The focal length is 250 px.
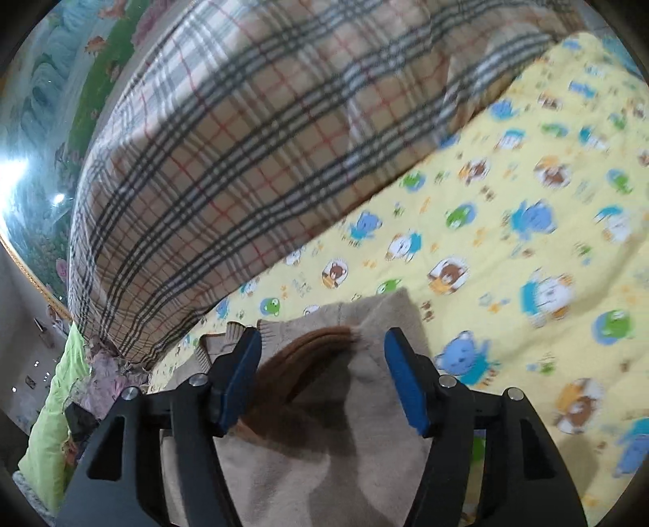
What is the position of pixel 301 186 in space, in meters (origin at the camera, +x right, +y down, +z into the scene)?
(-0.023, -0.091, 0.266)

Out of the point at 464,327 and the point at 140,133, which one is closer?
the point at 464,327

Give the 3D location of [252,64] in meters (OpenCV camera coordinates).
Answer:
(-0.067, -0.199, 0.177)

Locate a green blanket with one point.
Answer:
[53,425]

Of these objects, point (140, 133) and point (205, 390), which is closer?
point (205, 390)

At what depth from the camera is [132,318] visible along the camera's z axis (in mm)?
410

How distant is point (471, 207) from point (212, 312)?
0.368 meters

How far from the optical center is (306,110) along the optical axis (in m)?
0.213

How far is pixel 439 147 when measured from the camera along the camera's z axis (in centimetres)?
22.1

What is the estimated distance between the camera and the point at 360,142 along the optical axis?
0.233 metres

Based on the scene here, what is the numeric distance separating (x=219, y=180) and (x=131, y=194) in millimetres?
137

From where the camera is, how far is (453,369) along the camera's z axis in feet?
0.412

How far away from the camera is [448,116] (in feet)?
0.679

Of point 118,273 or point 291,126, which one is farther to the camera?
point 118,273

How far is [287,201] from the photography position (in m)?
0.278

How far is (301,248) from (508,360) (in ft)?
0.813

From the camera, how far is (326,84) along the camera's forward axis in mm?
199

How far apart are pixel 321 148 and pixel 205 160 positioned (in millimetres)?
129
